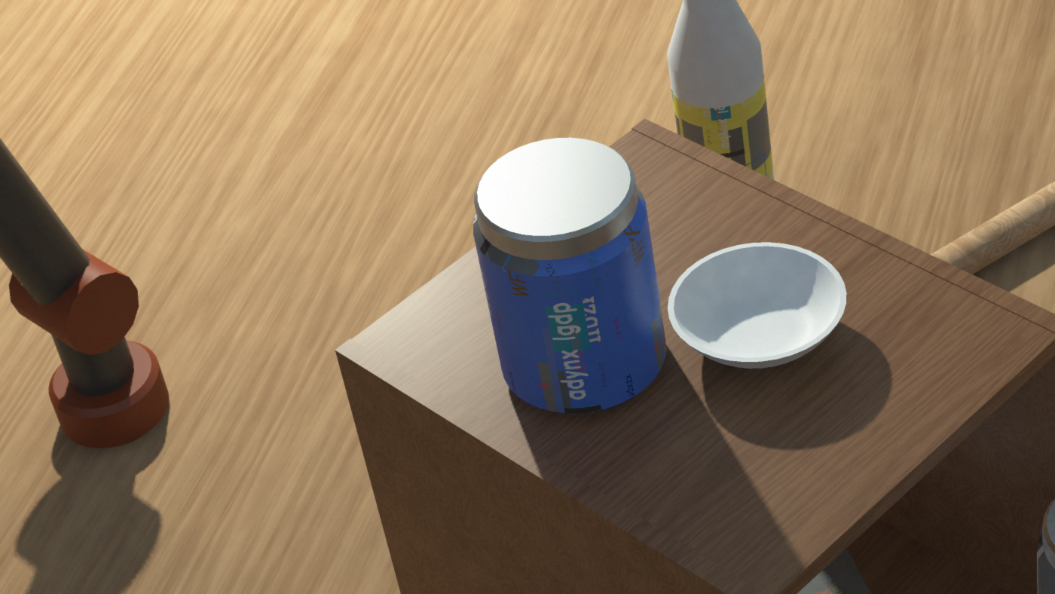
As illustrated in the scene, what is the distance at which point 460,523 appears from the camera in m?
1.23

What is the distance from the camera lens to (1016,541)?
50.42 inches

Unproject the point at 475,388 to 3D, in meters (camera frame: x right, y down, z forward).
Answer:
(-0.026, 0.046, 1.188)

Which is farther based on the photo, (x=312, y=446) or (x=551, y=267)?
(x=312, y=446)

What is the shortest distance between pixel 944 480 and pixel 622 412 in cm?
23.3

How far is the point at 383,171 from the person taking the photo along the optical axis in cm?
170.0

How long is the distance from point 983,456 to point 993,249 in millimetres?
288

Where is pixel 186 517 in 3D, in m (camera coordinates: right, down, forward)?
(-0.210, 0.136, 1.467)

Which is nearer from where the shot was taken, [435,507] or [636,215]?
[636,215]

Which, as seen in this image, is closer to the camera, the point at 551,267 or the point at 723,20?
the point at 551,267

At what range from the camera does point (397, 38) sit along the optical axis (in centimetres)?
182.4

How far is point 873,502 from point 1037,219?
491mm

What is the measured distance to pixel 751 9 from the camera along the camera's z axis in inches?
70.24

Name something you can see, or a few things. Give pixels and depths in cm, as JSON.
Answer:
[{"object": "bowl", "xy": [757, 304], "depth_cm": 119.8}]

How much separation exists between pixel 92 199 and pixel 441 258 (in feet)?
0.93

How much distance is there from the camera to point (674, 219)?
1.26m

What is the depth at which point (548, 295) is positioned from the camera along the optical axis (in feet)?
3.63

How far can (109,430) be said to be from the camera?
150.9cm
